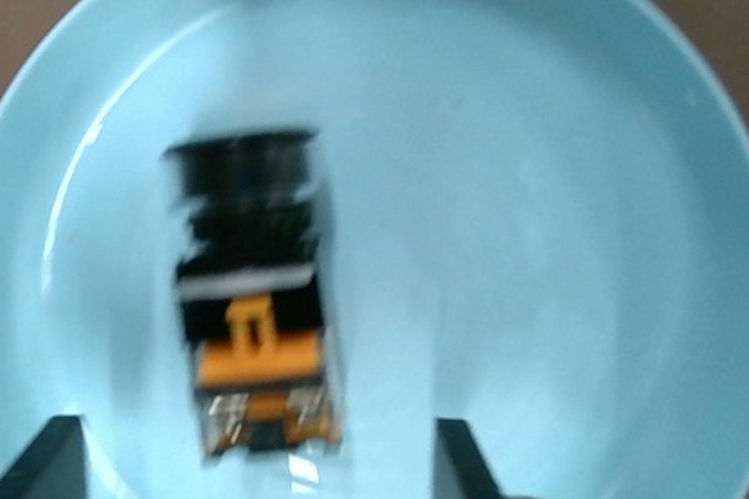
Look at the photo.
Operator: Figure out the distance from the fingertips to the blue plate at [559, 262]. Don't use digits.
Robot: Eighty-five millimetres
